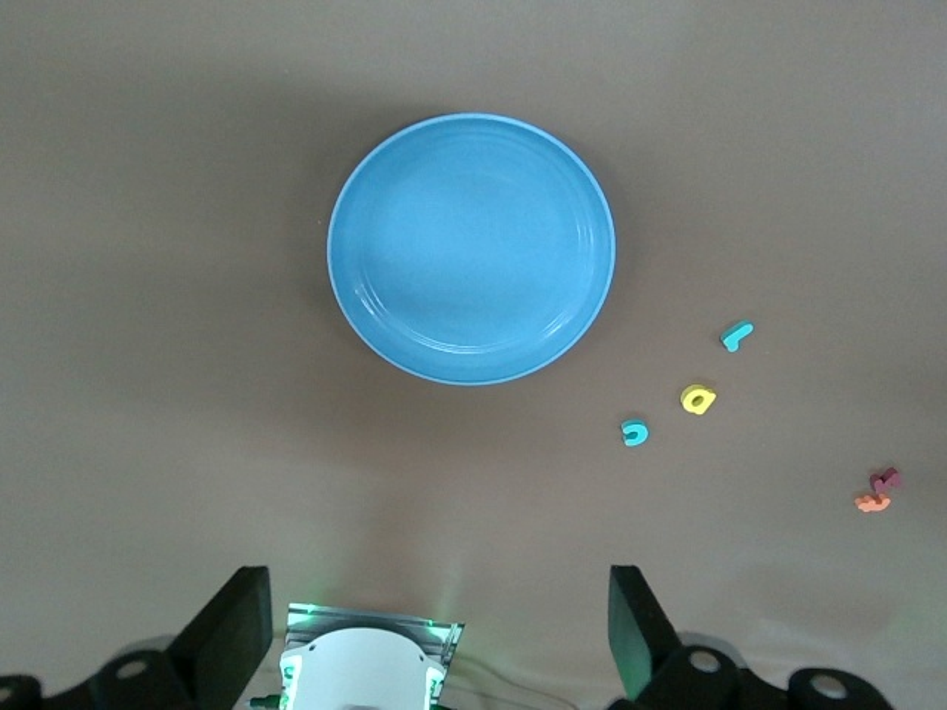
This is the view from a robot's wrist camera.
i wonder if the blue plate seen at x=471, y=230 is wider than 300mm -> No
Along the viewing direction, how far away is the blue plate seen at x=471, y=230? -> 40.6cm or so.
